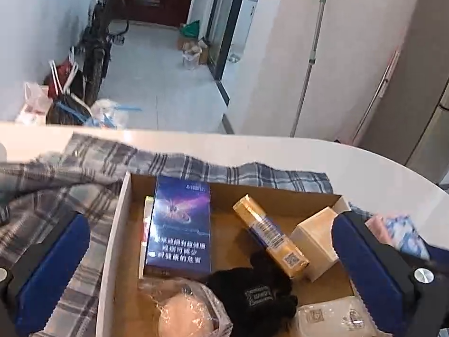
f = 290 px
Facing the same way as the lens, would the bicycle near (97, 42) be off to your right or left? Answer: Left
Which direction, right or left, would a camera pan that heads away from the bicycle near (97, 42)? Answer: Right
